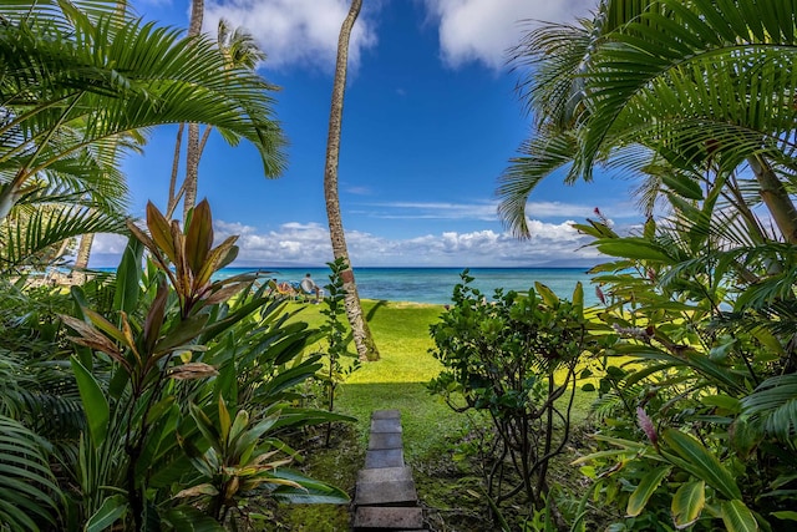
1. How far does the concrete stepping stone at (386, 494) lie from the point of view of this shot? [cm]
It's about 277.0 centimetres away.
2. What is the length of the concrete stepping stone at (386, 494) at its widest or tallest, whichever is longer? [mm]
close to 390 millimetres
